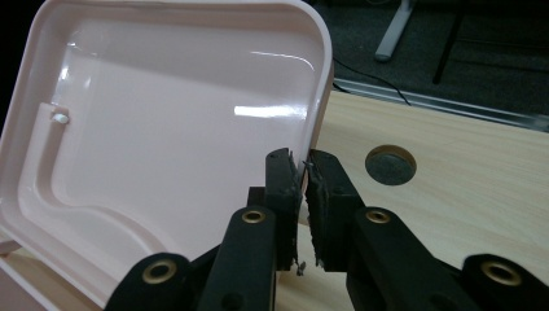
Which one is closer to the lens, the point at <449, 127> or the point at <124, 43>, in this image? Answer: point at <124, 43>
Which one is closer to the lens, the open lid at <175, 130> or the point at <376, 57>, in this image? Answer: open lid at <175, 130>
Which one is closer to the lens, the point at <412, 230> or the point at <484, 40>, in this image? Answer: point at <412, 230>
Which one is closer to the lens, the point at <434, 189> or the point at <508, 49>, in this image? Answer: point at <434, 189>
